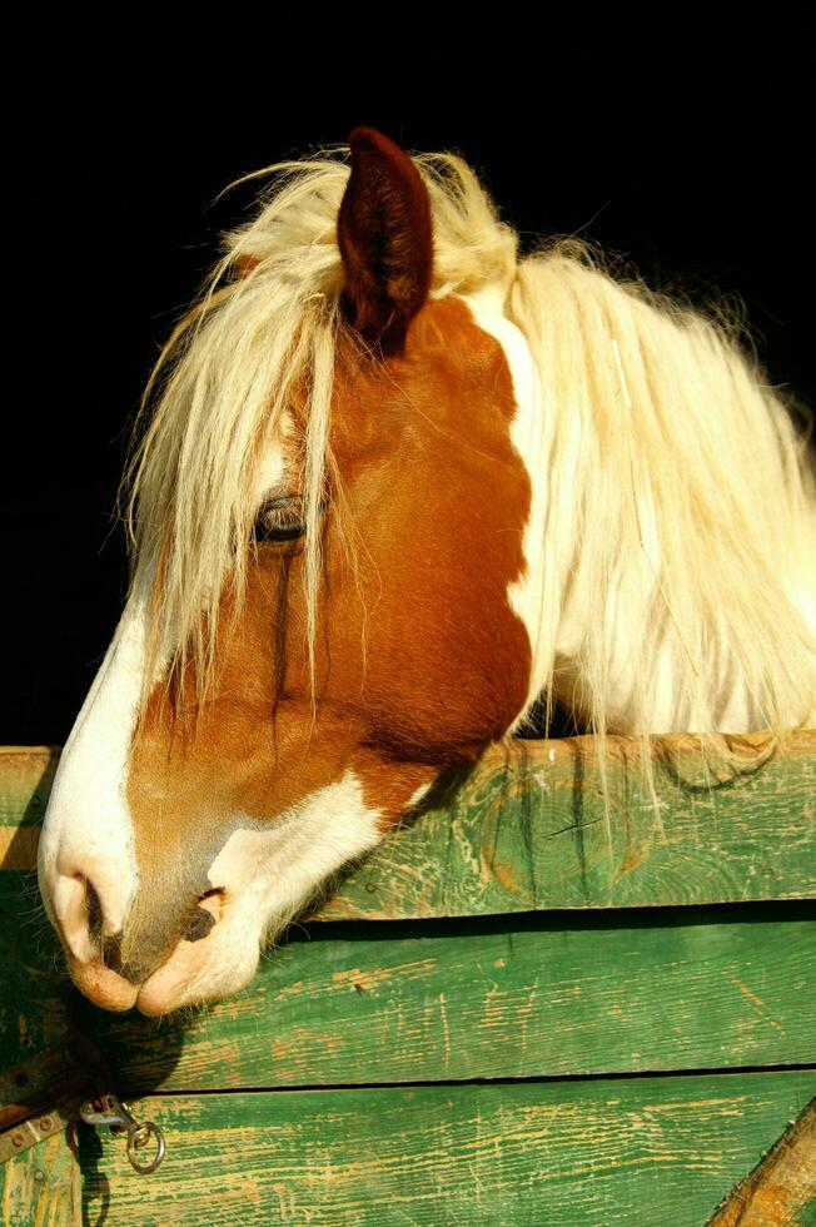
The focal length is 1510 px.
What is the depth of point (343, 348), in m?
0.996
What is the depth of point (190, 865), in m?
0.930
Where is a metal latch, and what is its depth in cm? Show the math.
Location: (128, 1127)
Edge pixels: (86, 1099), (160, 1161)
Size in pixels = sqrt((160 - 86)**2 + (1161 - 1099)**2) = 97 px
True size ~ 6.0 cm
Distance = focal length * true size / size in pixels = 1510 * 6.0 / 97 = 93.4 cm
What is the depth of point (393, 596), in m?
0.965
